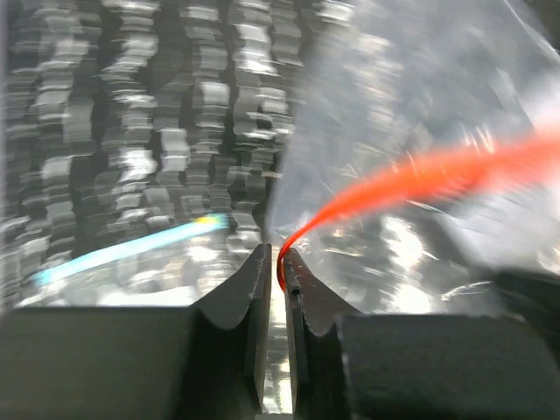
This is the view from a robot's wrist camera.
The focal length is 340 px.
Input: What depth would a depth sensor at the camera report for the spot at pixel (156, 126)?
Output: Approx. 16 inches
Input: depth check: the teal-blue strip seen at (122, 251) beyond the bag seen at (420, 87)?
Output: Yes
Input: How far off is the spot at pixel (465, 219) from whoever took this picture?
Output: Approx. 13 inches
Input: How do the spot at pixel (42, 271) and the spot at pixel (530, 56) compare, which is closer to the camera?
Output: The spot at pixel (530, 56)
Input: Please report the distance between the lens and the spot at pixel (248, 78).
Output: Approx. 15 inches
